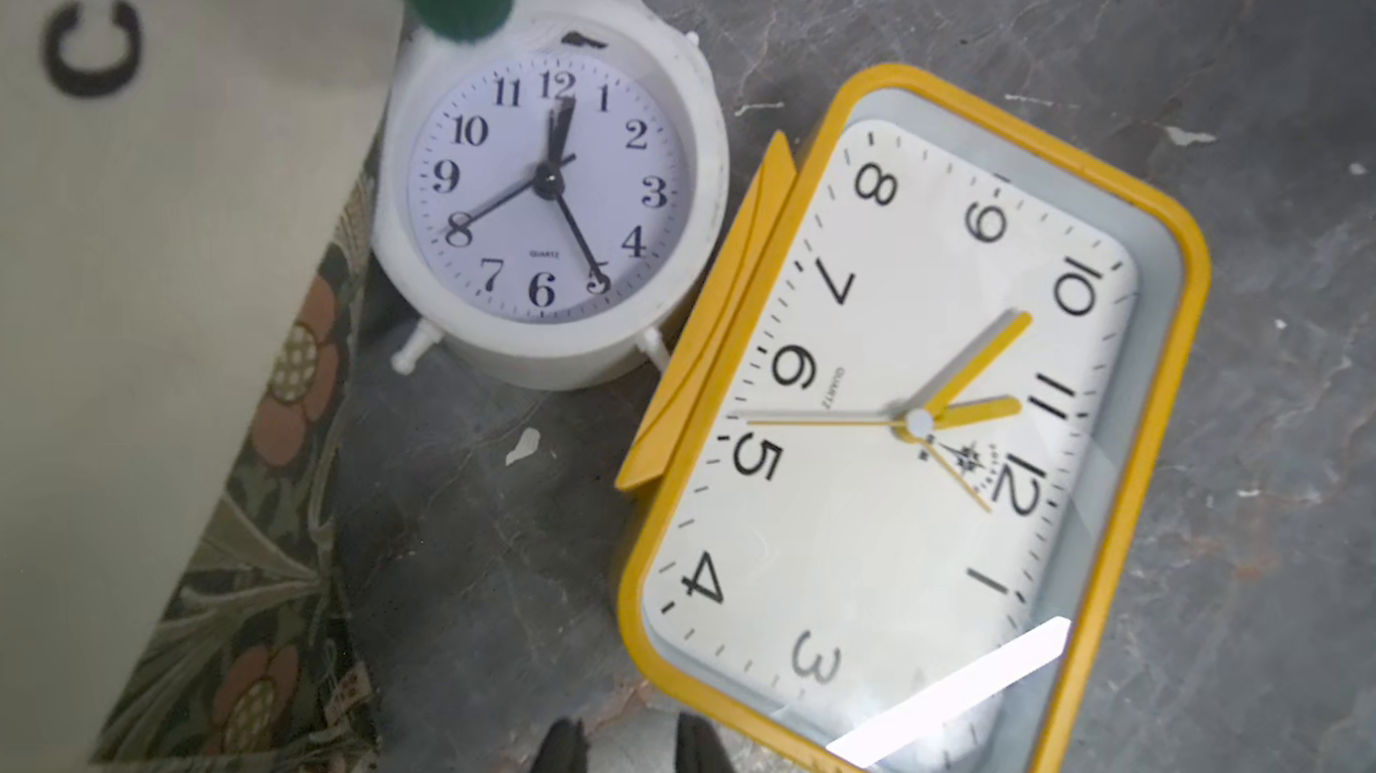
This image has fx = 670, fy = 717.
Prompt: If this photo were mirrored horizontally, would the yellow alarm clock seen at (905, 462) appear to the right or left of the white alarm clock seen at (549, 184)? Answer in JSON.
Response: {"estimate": "left"}

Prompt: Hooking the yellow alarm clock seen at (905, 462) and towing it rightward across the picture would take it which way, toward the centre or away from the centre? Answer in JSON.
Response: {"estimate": "away from the centre"}

